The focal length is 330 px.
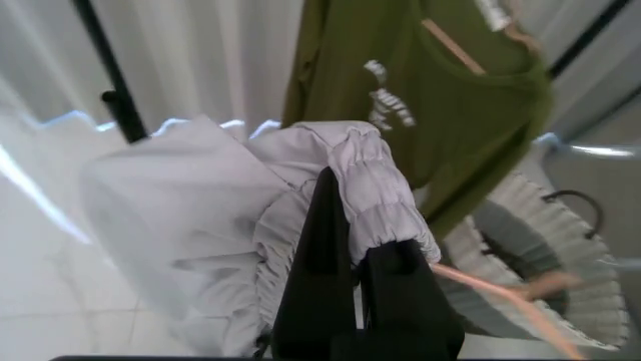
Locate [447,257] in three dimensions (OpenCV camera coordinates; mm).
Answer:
(347, 202, 876)

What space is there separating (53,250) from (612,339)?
1.583 m

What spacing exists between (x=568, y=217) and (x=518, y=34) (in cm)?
75.9

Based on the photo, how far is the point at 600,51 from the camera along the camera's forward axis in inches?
47.85

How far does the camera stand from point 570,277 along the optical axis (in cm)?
90.1

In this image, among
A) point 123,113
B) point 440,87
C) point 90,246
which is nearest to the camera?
point 440,87

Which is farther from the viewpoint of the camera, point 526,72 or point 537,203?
point 537,203

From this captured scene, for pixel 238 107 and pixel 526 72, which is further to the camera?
pixel 238 107

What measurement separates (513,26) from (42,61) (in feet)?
4.669

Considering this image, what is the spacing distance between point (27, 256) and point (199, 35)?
2.999 feet

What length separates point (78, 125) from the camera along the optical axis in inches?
52.15

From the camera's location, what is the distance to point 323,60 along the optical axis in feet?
1.960

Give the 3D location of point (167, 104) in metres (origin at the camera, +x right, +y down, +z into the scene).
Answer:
(-0.622, -0.320, 1.336)

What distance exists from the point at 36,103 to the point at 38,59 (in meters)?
0.212

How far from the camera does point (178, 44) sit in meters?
1.085

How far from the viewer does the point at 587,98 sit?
1437 mm

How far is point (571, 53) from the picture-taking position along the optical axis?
1.731 ft

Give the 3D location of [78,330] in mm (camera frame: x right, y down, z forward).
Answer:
(-718, 443, 962)

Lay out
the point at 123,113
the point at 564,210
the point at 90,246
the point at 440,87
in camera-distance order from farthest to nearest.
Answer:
the point at 90,246
the point at 564,210
the point at 123,113
the point at 440,87

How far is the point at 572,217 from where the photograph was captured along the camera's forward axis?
2.928ft

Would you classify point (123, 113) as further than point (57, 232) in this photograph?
No

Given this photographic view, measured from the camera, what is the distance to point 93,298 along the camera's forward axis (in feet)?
3.318

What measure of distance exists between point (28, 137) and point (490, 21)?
1612mm
